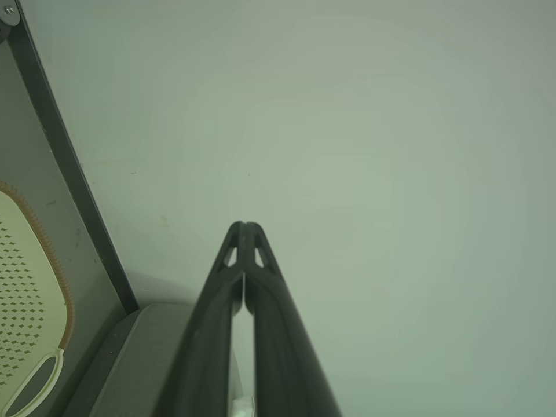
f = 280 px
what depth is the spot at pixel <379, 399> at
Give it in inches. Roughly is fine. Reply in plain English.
From where the picture was taken, the spot at pixel <379, 399> is about 39 in away.
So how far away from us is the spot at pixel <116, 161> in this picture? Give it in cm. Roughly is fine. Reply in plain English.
The spot at pixel <116, 161> sits 58 cm from the camera.
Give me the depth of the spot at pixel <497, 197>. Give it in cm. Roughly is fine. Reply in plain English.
Relative to the camera, the spot at pixel <497, 197> sits at a depth of 61 cm.
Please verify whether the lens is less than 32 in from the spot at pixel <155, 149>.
yes
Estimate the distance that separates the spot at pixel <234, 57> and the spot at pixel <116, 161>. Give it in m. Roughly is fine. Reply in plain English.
As the crow flies, the spot at pixel <234, 57> to the spot at pixel <116, 161> is 0.33 m.
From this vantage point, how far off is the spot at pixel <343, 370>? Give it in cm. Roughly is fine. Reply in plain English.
From the viewpoint of this photo, the spot at pixel <343, 370> is 91 cm away.
